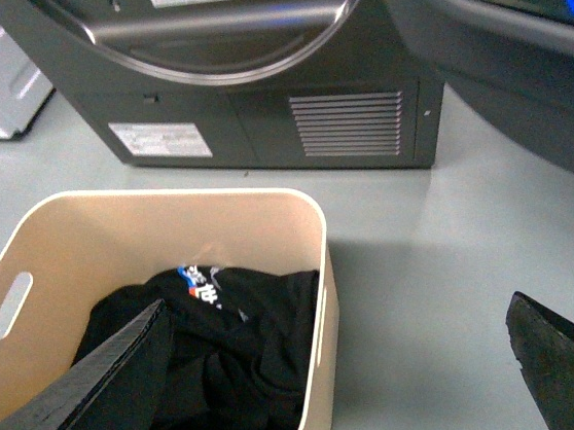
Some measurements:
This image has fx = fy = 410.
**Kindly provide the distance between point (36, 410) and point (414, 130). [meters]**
Close to 0.584 m.

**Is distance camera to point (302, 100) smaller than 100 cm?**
Yes

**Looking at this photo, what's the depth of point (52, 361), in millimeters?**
It's 510 mm away.

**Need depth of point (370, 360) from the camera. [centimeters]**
Roughly 53.1 cm from the viewpoint.

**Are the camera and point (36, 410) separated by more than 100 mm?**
No

